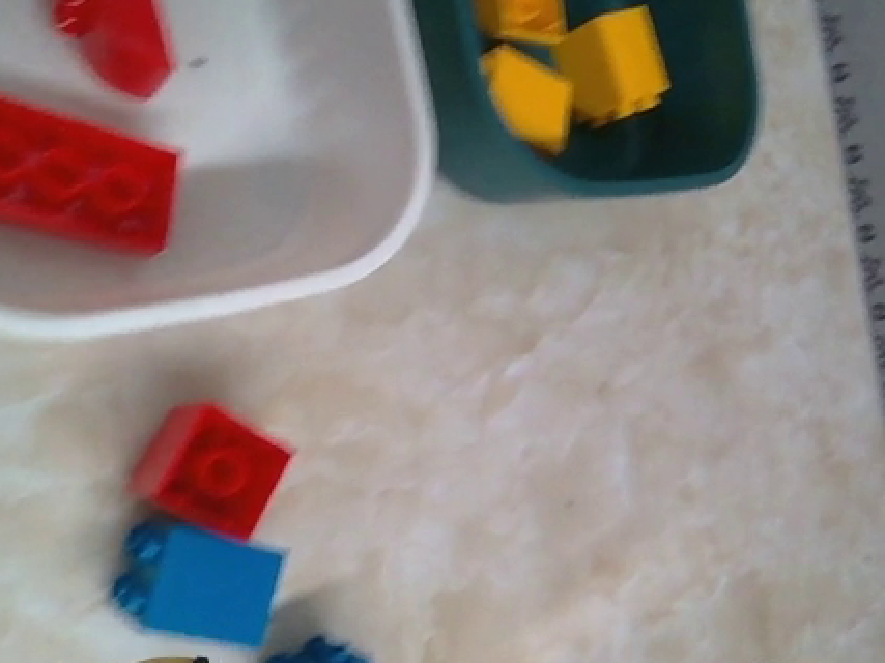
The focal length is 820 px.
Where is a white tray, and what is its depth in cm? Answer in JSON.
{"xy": [297, 112], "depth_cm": 29.6}
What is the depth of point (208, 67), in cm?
28.3
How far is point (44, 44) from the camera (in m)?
0.253
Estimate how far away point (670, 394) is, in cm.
41.9
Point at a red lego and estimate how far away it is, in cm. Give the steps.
Location: (19, 164)
Endpoints: (39, 229), (68, 119)
Apparent size = sqrt((68 - 39)**2 + (229 - 119)**2) = 114 px
Physical size ~ 3.3 cm
Depth = focal length * physical size / apparent size = 820 * 3.3 / 114 = 23.7 cm
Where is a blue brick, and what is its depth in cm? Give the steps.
Location: (195, 583)
Endpoints: (127, 566), (269, 603)
Apparent size = sqrt((269 - 127)**2 + (603 - 566)**2) = 147 px
Physical size ~ 4.5 cm
Depth = focal length * physical size / apparent size = 820 * 4.5 / 147 = 25.1 cm
